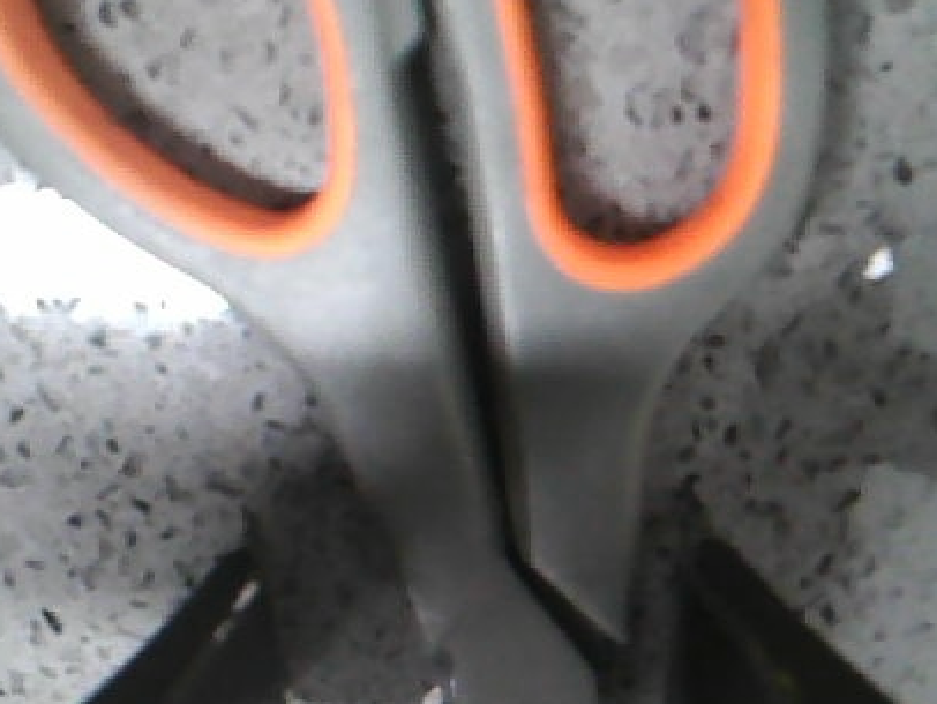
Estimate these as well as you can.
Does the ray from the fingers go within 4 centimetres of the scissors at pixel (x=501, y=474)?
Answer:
yes
